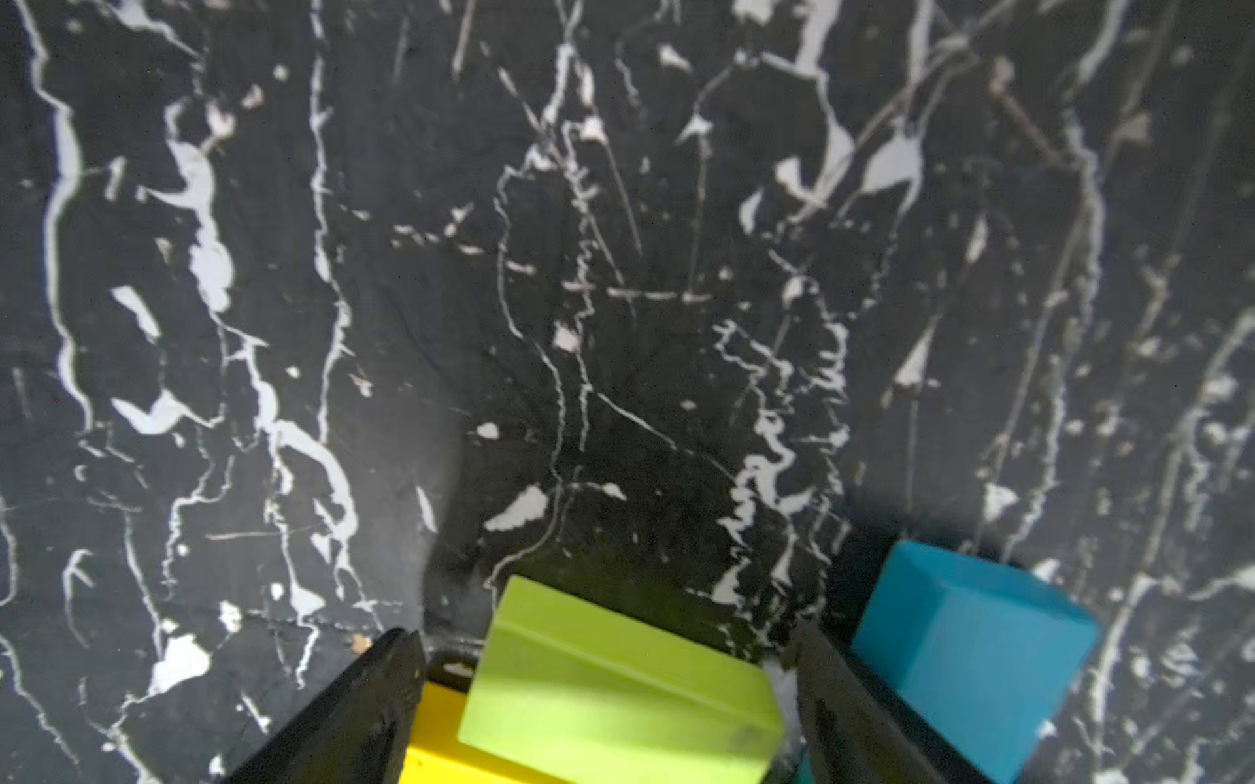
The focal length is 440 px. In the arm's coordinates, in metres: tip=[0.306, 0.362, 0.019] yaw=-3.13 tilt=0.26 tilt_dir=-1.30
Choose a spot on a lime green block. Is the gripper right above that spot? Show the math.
Lime green block: pixel (619, 692)
Spot straight below the gripper: (614, 647)
Offset right in the picture ≈ 0.001 m
Offset up in the picture ≈ -0.001 m
Picture right, in the arm's axes = (cos(yaw), sin(yaw)) = (cos(-3.13), sin(-3.13)) = (-1.000, -0.012)
Picture up, in the arm's axes = (-sin(yaw), cos(yaw)) = (0.012, -1.000)
Move = offset right × picture right + offset up × picture up = 0.001 × (-1.000, -0.012) + (-0.001) × (0.012, -1.000) = (-0.001, 0.001) m
Goal = tip + move = (0.306, 0.362) + (-0.001, 0.001) = (0.305, 0.363) m
Length of the move = √((-0.001)² + 0.001²) = 0.001 m
Lined up (within 0.02 m)? 0.001 < 0.02, so yes
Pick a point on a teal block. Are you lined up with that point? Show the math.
Teal block: pixel (972, 652)
Spot straight below the gripper: (614, 647)
Offset right in the picture ≈ 0.061 m
Offset up in the picture ≈ 0.014 m
Picture right, in the arm's axes = (cos(yaw), sin(yaw)) = (cos(-3.13), sin(-3.13)) = (-1.000, -0.012)
Picture up, in the arm's axes = (-sin(yaw), cos(yaw)) = (0.012, -1.000)
Move = offset right × picture right + offset up × picture up = 0.061 × (-1.000, -0.012) + 0.014 × (0.012, -1.000) = (-0.061, -0.015) m
Goal = tip + move = (0.306, 0.362) + (-0.061, -0.015) = (0.245, 0.347) m
Length of the move = √((-0.061)² + (-0.015)²) = 0.063 m
Lined up (within 0.02 m)? 0.063 ≥ 0.02, so no
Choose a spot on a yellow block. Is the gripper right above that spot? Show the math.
Yellow block: pixel (434, 747)
Spot straight below the gripper: (614, 647)
Offset right in the picture ≈ -0.038 m
Offset up in the picture ≈ -0.018 m
Picture right, in the arm's axes = (cos(yaw), sin(yaw)) = (cos(-3.13), sin(-3.13)) = (-1.000, -0.012)
Picture up, in the arm's axes = (-sin(yaw), cos(yaw)) = (0.012, -1.000)
Move = offset right × picture right + offset up × picture up = -0.038 × (-1.000, -0.012) + (-0.018) × (0.012, -1.000) = (0.038, 0.018) m
Goal = tip + move = (0.306, 0.362) + (0.038, 0.018) = (0.344, 0.380) m
Length of the move = √(0.038² + 0.018²) = 0.042 m
Lined up (within 0.02 m)? 0.042 ≥ 0.02, so no
